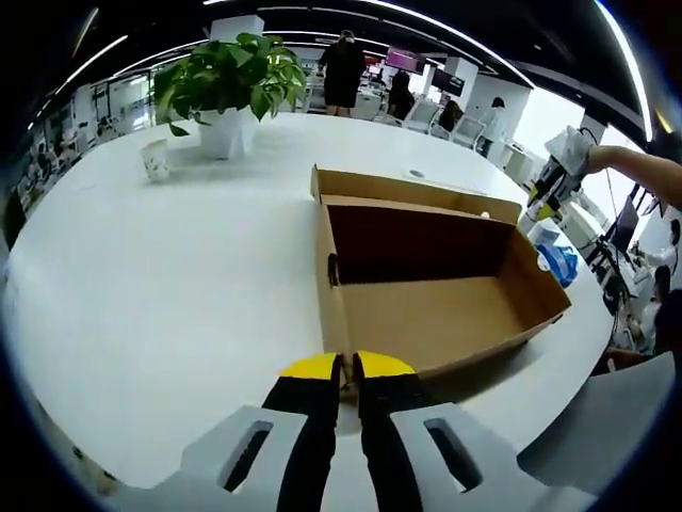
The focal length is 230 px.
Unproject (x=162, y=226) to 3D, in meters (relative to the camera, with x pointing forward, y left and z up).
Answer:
(0.262, 0.293, 0.042)

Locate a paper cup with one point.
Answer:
[156, 160]

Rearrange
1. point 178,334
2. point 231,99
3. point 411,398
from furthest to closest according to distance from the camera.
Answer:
1. point 231,99
2. point 178,334
3. point 411,398

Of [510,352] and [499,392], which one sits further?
[510,352]

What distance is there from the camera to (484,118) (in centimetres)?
255.4

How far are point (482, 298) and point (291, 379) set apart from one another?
0.29m

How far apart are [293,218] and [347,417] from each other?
26.9 cm

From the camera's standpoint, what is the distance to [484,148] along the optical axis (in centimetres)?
289.7

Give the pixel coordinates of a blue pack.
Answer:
(556, 259)

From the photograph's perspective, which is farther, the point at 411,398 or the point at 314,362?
the point at 314,362

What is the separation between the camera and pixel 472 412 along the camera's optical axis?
164mm

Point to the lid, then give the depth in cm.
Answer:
(410,190), 37.9 cm

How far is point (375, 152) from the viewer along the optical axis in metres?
0.61

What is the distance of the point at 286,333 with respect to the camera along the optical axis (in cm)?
20.3

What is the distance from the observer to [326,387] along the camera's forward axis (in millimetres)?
79

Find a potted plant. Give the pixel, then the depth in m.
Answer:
[227, 80], 0.277 m

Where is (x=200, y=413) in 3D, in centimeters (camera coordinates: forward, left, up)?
(12.6, 12.9, -13.9)

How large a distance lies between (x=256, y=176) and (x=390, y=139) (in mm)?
564

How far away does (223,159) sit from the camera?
43.8 cm

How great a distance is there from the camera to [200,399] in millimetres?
135

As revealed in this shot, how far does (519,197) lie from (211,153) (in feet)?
3.38

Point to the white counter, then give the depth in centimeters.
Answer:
[160, 299], 18.7 centimeters

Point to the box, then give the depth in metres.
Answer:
(432, 309), 0.249 metres
